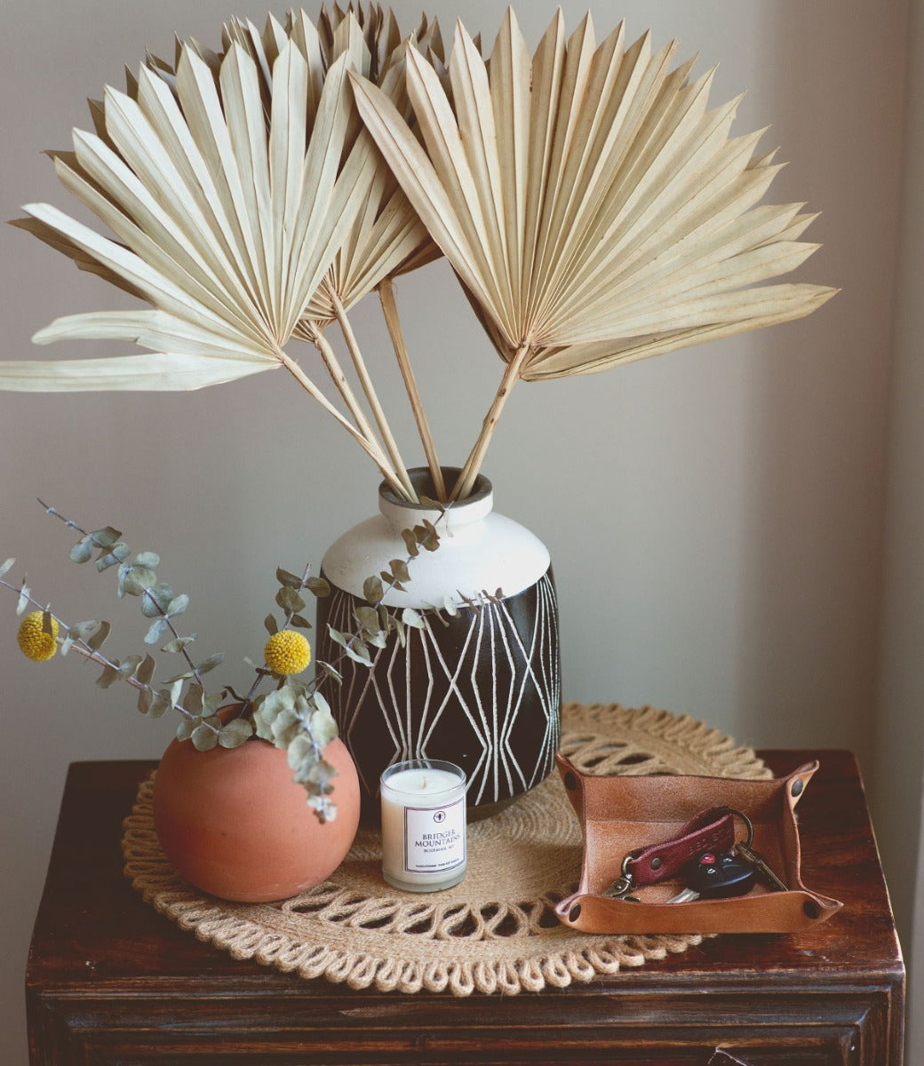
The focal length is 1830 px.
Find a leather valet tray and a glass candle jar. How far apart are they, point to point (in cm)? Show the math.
Leather valet tray: at (660, 821), depth ≈ 120.7 cm
Glass candle jar: at (423, 825), depth ≈ 113.9 cm
Difference across the image ≈ 15.5 cm
Depth difference = 120.7 − 113.9 = 6.8 cm
Distance = √(difference across the image² + depth difference²) = √(15.5² + 6.8²) = 16.9 cm
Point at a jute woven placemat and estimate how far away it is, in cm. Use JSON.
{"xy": [469, 911], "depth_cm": 113.9}
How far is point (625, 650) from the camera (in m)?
1.472
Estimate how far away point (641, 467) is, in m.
1.414
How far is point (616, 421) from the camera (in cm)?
140.1
